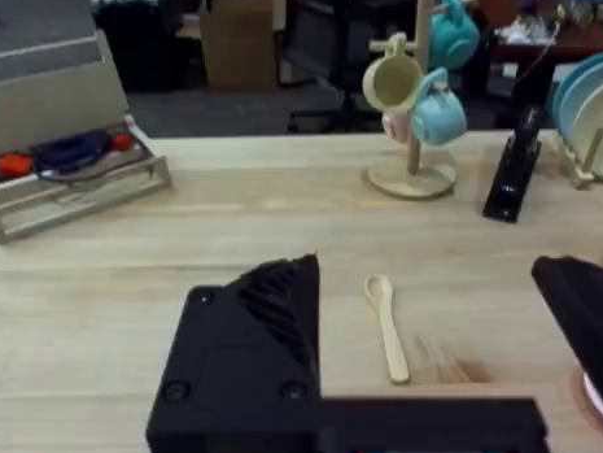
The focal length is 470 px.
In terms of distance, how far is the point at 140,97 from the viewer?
292.4cm

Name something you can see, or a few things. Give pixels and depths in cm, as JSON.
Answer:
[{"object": "spoon", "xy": [388, 330], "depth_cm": 37.0}]

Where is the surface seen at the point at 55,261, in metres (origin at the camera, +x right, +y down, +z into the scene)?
(-0.232, 0.033, 0.455)

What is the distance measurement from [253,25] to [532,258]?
268.3cm

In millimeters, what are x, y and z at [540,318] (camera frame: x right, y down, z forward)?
(194, 75, 376)

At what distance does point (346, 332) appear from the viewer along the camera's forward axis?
371 mm

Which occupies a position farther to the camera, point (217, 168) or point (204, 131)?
point (204, 131)

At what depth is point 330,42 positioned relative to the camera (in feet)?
6.57

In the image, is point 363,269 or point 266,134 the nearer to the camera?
point 363,269

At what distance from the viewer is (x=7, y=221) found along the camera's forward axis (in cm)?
48.6

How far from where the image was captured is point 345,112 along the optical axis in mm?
2409

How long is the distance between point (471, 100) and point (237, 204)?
104.55 inches

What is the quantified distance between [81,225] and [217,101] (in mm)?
2469

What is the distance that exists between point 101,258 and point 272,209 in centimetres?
17.5

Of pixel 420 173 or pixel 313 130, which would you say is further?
pixel 313 130

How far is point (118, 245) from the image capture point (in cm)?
47.0

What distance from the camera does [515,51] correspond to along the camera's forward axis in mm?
1307

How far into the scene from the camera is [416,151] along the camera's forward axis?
52.7 cm
